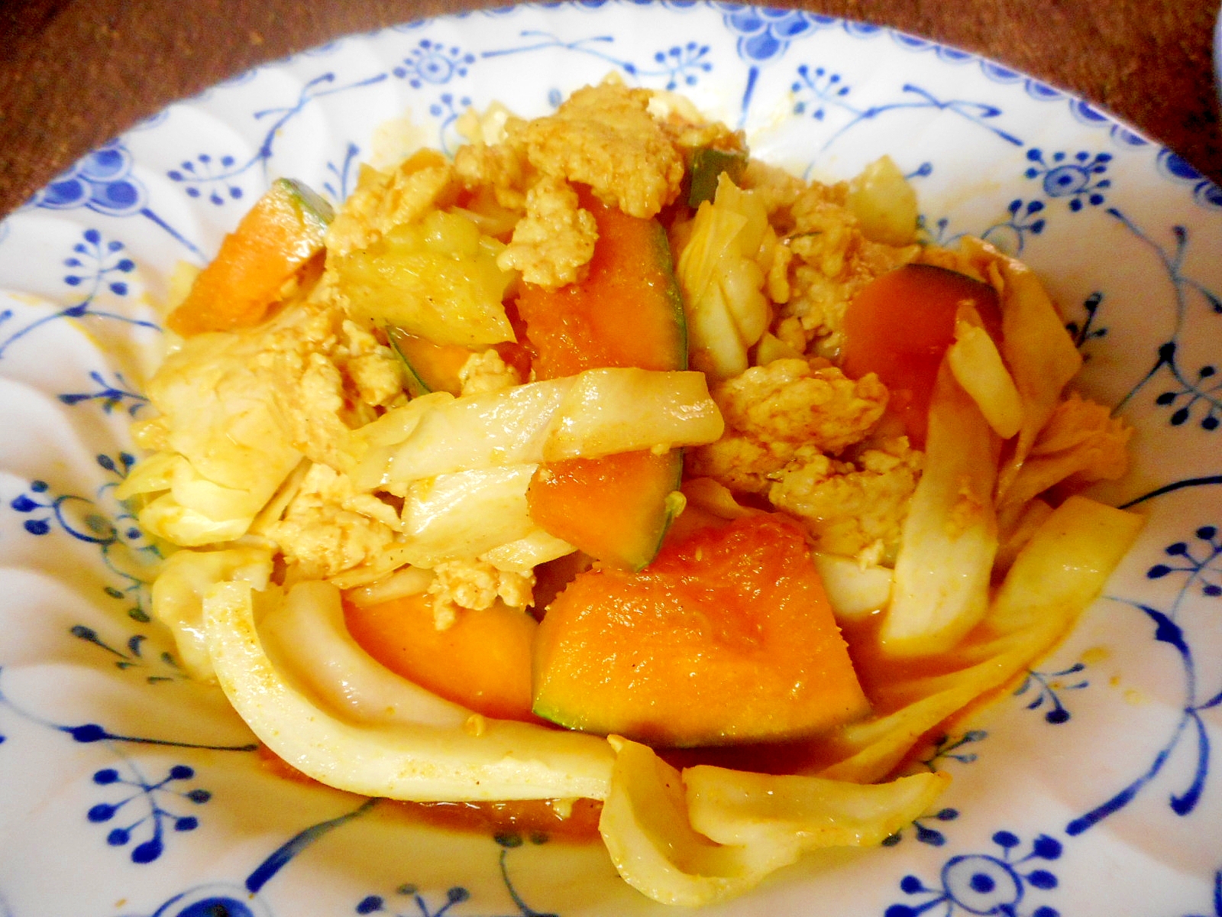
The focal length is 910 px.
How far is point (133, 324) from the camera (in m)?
0.202
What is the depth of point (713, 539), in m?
0.156
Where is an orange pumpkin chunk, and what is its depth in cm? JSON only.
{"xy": [609, 339], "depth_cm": 14.8}
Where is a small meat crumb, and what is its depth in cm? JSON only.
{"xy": [609, 148], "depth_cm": 15.6}
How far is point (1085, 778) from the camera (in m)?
0.127
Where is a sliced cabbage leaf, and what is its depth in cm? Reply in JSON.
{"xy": [391, 743], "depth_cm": 14.7}
